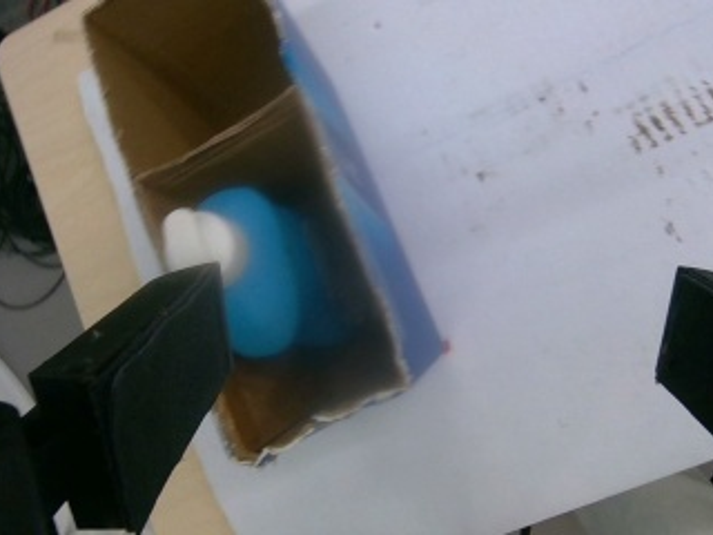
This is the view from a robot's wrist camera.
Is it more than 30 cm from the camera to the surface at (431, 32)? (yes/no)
Yes.
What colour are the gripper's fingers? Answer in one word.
Black
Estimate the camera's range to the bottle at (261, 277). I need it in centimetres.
Looks like 22.1 cm.
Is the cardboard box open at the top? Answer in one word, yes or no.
Yes
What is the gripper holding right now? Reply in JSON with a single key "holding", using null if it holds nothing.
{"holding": null}
